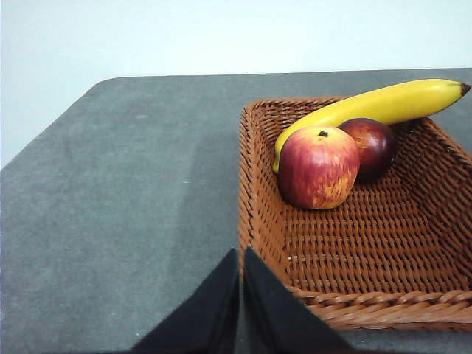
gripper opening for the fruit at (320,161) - 6.6 centimetres
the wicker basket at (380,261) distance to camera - 26.2 centimetres
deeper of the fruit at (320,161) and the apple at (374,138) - The apple
